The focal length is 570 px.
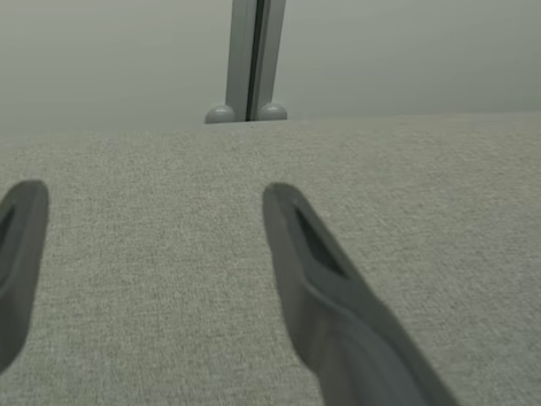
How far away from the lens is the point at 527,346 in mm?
274

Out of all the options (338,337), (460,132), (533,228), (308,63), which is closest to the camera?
(338,337)

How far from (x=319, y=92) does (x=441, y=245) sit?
47.3 cm

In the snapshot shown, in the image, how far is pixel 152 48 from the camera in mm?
663

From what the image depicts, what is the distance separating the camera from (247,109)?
0.765 meters

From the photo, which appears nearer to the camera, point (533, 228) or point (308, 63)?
point (533, 228)

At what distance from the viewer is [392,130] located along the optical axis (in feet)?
1.507

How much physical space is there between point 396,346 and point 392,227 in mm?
265

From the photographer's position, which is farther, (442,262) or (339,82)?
(339,82)

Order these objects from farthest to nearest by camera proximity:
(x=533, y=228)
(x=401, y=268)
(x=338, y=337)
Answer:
(x=533, y=228) → (x=401, y=268) → (x=338, y=337)

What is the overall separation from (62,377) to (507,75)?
75.4cm

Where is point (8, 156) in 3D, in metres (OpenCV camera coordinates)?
(-0.187, -0.032, 0.377)

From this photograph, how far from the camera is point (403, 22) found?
0.730 m

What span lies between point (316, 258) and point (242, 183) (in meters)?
0.274

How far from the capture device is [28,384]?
0.733 ft

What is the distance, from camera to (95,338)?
246mm

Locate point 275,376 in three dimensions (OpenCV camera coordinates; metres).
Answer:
(0.001, 0.072, 0.243)

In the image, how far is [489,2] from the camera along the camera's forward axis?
0.742 m

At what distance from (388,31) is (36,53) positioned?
1.448 feet

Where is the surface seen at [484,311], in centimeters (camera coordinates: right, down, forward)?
(9.8, 5.0, 28.8)

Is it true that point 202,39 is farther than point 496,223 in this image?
Yes

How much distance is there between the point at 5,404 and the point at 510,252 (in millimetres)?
263

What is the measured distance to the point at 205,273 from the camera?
0.942ft
